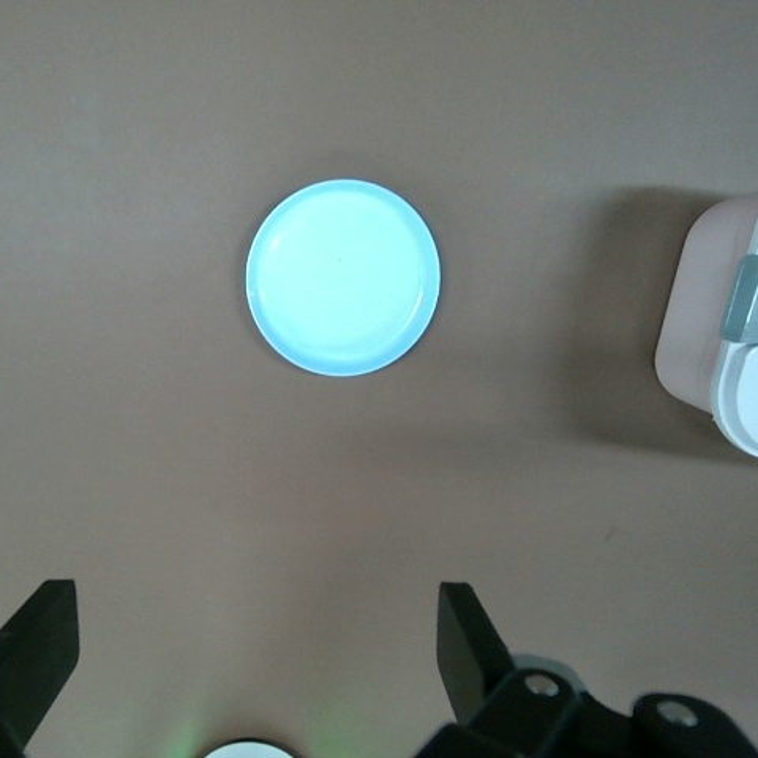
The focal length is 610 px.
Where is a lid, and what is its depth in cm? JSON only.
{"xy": [755, 378], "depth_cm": 46.1}
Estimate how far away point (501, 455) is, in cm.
63.6
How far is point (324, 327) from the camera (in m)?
0.609
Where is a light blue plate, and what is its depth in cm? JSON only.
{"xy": [345, 272], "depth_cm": 59.9}
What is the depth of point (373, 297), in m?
0.602
